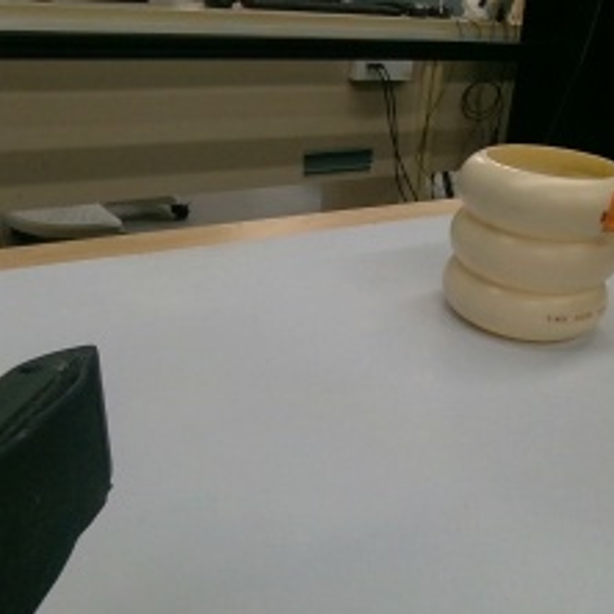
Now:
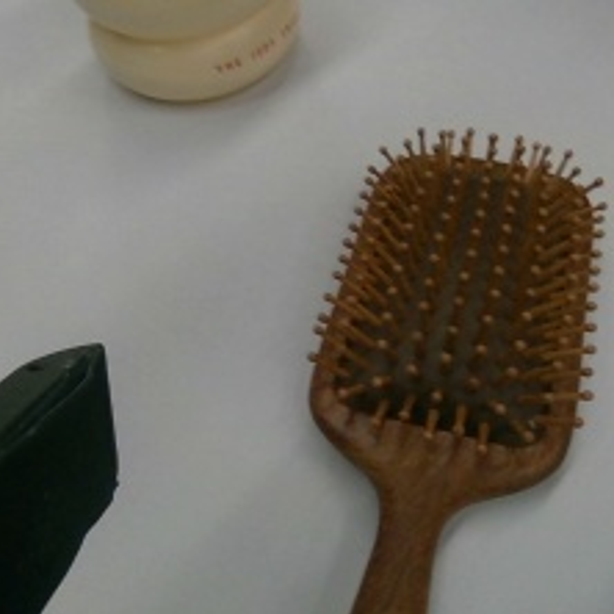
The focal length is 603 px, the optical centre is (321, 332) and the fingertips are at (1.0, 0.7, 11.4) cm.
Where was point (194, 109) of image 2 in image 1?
[513, 343]
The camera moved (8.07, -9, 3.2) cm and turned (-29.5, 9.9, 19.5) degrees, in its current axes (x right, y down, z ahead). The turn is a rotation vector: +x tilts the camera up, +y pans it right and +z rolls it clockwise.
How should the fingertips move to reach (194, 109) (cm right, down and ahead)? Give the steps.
In image 1: (513, 343)
Lens distortion: small
With the camera's turn undone = (513, 343) rotated by (29.5, -9.9, -19.5) degrees = (358, -41)
Parallax in x = 358 - 194 = 164 px
Pixels from centre = 358 - 321 = 37 px
Depth = (focal length × move right - pixels from centre × move ahead) / parallax = (603 × 8.07 - 37 × 3.2) / 164 = (4866.21 - 118.4) / 164 = 4747.81 / 164 = 29.0 cm
Right of the camera = (x - centre x) × depth / focal length = (194 - 321) × 29.0 / 603 = -6.1 cm
Down from the camera = (y - centre y) × depth / focal length = (109 - 332) × 29.0 / 603 = -10.7 cm
Offset = (right, down, depth) - fingertips = (-6.1, -10.7, 29.0) - (1.0, 0.7, 11.4) = (-7.1, -11.4, 17.6) cm
Would the fingertips close on that exact spot? no
